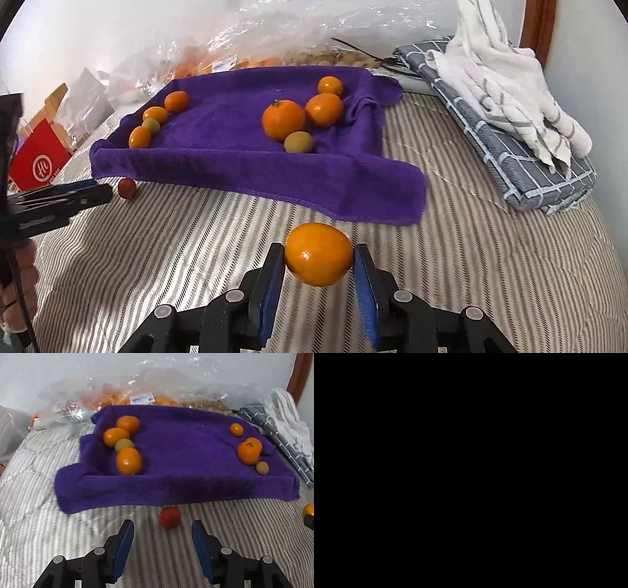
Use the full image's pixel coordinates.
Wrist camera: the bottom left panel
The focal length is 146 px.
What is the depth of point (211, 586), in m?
0.11
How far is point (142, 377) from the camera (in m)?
0.30
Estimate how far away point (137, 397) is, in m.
0.31
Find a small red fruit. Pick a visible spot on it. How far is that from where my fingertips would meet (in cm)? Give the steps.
Where the fingertips would meet: at (163, 523), depth ≈ 13.1 cm
Small red fruit: at (169, 516), depth ≈ 13.5 cm
Forward = object depth - fingertip depth = 13.5 - 13.1 = 0.4 cm
Right of the fingertips ≈ 0.6 cm
Down from the fingertips ≈ -0.5 cm
Straight-line distance = √(forward² + right² + down²) = √(0.4² + 0.6² + (-0.5)²) = 0.9 cm
